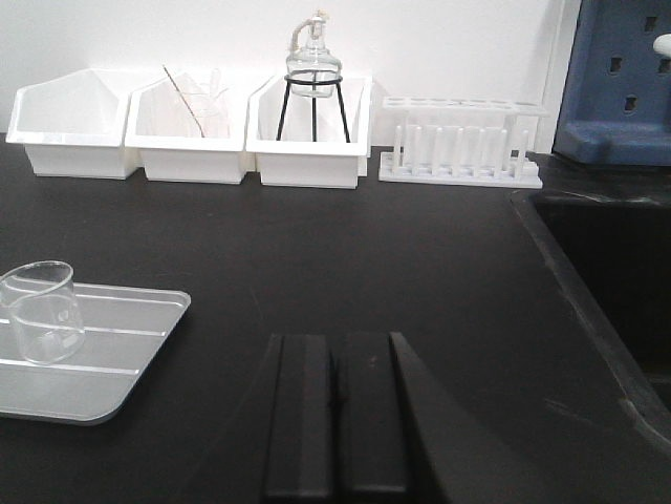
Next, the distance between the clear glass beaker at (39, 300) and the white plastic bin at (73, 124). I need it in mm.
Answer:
517mm
